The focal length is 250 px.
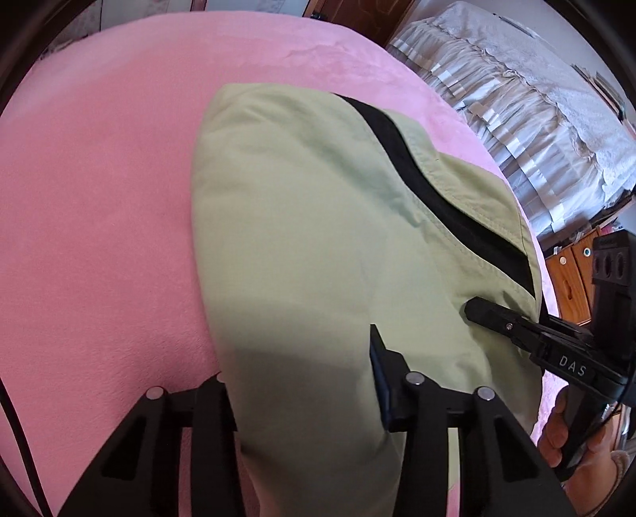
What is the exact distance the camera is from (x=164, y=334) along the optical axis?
0.11 metres

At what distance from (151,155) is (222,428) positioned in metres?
0.20

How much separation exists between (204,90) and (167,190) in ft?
0.52

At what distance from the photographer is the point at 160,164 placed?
0.486ft

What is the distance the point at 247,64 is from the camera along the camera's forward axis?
0.26 metres

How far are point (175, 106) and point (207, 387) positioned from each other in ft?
0.83

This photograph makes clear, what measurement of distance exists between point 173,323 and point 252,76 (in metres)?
0.32

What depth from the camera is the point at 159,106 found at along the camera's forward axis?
0.17 metres

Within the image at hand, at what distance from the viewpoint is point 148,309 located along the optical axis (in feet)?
0.38

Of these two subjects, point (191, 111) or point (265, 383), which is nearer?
point (265, 383)

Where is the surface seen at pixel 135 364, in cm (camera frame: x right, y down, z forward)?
(-9.8, 5.2, 9.9)

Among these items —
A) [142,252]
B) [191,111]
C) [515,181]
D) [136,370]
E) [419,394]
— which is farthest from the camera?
[515,181]

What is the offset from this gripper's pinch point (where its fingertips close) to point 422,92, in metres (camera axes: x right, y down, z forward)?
(0.266, -0.475, 0.316)

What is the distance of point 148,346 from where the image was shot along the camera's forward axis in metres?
0.11

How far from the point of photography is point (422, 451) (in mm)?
42

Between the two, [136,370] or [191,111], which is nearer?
[136,370]

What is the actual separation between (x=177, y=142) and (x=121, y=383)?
0.18 metres

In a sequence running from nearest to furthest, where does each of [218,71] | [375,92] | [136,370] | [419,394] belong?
1. [419,394]
2. [136,370]
3. [218,71]
4. [375,92]

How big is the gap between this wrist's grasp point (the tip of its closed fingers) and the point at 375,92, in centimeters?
41.9

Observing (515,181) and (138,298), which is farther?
(515,181)

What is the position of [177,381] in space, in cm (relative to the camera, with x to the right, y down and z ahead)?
(-7.4, 6.0, 10.5)

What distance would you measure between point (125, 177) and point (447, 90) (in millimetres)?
1319

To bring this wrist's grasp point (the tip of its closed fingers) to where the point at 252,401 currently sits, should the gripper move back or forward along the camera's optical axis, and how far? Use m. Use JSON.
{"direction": "back", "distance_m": 0.064}

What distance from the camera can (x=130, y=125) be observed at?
149 millimetres

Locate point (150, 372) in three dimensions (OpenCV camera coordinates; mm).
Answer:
(-89, 55, 101)

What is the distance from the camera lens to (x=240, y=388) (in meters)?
0.07

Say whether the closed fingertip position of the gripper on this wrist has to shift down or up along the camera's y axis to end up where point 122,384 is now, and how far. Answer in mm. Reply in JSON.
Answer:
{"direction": "down", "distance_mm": 28}
